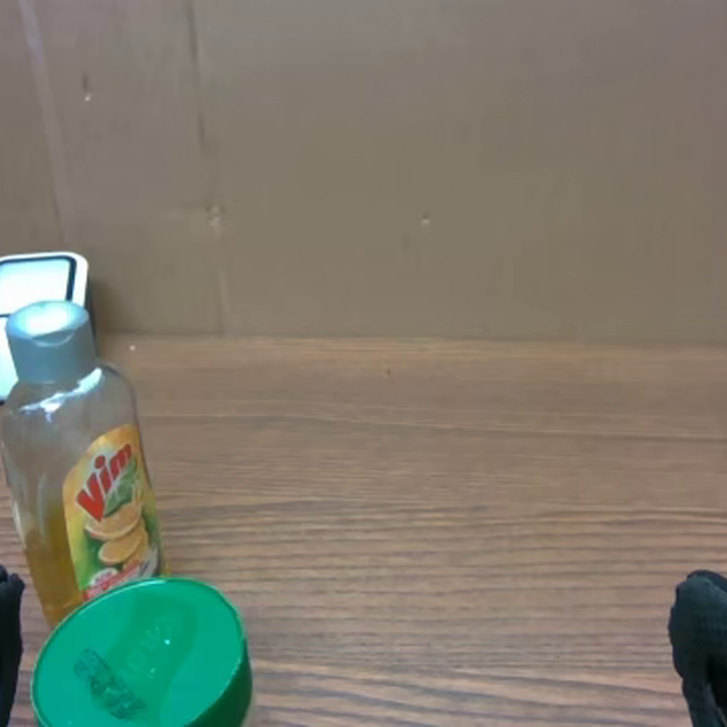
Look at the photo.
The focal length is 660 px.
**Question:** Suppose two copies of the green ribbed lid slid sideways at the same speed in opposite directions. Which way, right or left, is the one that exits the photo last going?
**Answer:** right

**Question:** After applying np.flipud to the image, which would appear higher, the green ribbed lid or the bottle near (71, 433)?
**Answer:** the green ribbed lid

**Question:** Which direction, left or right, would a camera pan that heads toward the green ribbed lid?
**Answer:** left

